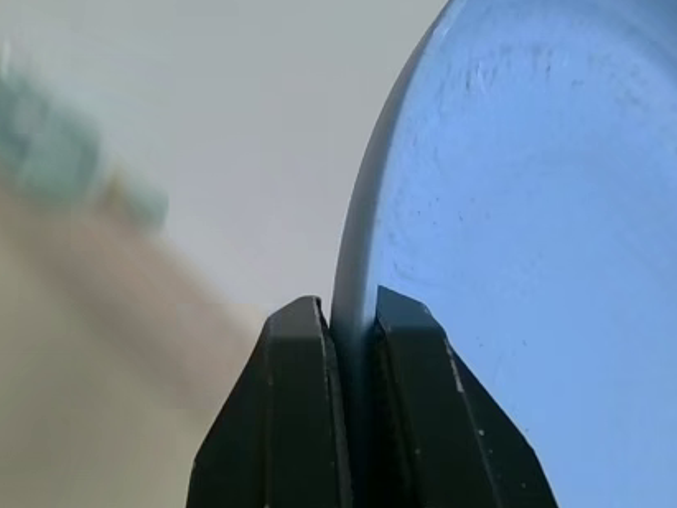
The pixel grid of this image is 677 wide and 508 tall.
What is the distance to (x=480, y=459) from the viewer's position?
0.217 feet

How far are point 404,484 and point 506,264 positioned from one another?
8.4 cm

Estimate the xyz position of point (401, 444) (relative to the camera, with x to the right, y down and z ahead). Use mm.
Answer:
(6, 19, 67)

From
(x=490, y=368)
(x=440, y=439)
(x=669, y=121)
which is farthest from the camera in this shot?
(x=669, y=121)

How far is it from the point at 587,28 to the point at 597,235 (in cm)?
5.0

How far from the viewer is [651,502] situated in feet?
0.511

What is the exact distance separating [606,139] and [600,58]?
0.020 meters

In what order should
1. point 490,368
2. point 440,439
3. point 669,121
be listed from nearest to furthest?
point 440,439, point 490,368, point 669,121

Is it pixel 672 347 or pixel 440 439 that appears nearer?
pixel 440 439

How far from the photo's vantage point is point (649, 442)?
0.160 metres

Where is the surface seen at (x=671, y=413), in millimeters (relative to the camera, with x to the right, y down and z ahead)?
(82, 40, 168)

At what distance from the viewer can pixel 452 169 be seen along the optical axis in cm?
13.5

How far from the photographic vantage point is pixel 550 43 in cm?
15.7

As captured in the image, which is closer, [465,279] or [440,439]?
[440,439]

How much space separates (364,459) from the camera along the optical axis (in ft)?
0.243

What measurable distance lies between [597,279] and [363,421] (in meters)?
0.102

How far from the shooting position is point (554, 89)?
15.9 centimetres

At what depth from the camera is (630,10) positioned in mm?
175

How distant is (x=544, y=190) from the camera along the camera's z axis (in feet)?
0.503

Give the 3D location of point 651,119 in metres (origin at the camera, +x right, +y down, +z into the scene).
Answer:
(0.084, -0.036, 0.185)

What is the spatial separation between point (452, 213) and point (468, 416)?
0.226ft

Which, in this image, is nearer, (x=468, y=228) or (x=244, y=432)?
(x=244, y=432)

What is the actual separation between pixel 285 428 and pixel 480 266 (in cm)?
7.9
